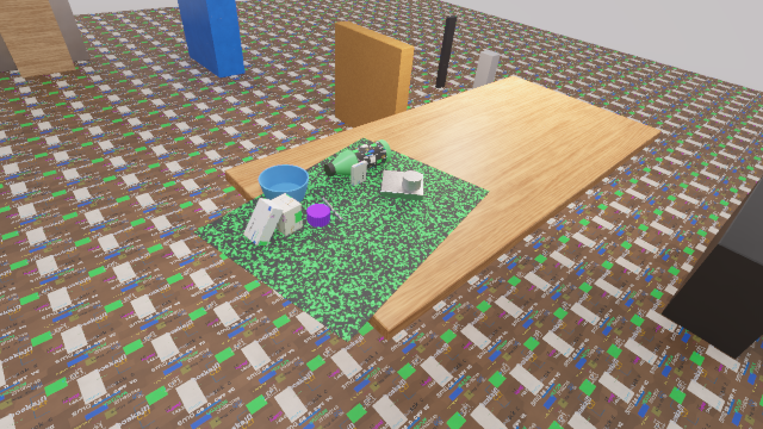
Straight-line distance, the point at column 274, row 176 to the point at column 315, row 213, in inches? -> 6.3 inches
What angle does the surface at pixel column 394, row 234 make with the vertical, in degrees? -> 90 degrees
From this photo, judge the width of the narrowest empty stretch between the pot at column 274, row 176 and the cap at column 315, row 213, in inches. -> 1.6 inches
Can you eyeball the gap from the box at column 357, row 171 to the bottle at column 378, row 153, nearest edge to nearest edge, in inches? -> 0.3 inches
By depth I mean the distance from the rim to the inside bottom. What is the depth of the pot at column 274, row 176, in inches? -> 1.6 inches
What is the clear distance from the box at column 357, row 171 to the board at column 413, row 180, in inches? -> 1.5 inches
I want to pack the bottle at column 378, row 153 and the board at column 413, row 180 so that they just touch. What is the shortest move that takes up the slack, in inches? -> 0.9 inches
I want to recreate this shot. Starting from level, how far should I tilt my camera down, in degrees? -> 39 degrees
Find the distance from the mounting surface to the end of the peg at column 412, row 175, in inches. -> 1.0 inches
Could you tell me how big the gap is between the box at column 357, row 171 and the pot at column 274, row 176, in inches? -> 3.8 inches
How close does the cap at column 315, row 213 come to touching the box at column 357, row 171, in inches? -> 4.6 inches
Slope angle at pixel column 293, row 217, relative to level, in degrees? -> 90 degrees
